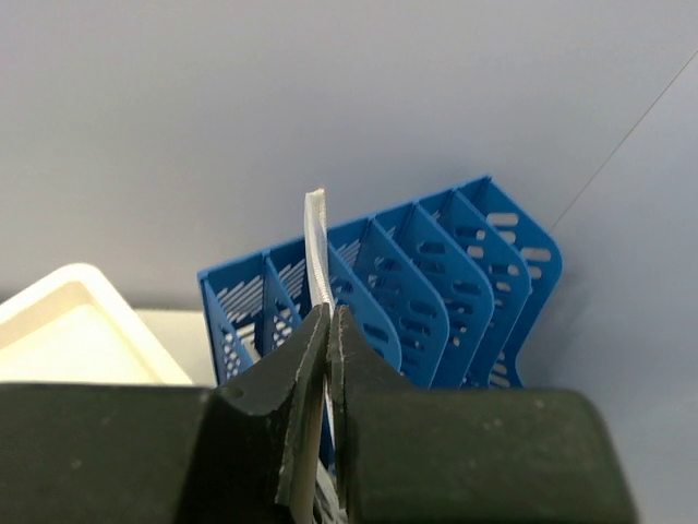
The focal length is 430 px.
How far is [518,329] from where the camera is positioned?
48.5 centimetres

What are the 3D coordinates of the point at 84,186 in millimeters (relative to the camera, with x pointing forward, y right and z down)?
(461, -289, -90)

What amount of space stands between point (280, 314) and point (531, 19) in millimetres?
324

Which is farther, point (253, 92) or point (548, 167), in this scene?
point (548, 167)

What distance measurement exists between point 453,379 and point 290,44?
0.358m

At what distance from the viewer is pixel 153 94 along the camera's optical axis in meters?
0.386

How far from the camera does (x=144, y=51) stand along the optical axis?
356 millimetres

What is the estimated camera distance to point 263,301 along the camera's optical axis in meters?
0.387

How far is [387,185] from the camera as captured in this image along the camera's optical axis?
485 millimetres

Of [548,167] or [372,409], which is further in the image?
[548,167]

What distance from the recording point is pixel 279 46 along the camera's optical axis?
360 millimetres

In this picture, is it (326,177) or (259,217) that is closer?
(326,177)

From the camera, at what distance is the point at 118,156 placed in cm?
43.5

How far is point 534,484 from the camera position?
30mm

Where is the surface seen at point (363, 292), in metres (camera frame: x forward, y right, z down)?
(0.338, 0.011, 0.018)

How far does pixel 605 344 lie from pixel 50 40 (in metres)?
0.595

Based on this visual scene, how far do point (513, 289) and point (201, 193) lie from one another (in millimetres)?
349
